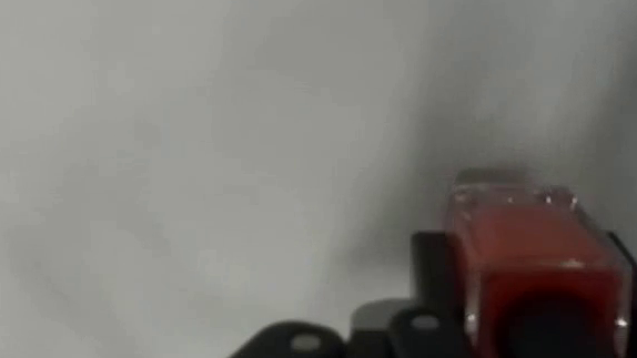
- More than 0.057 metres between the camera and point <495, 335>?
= Yep
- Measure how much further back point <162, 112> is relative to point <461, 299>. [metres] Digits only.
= 0.051
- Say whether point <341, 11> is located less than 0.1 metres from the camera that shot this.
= Nope
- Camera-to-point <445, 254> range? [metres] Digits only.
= 0.152
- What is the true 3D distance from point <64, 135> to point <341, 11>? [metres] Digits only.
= 0.071
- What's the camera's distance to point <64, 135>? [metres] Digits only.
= 0.193
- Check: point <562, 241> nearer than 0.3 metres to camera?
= Yep
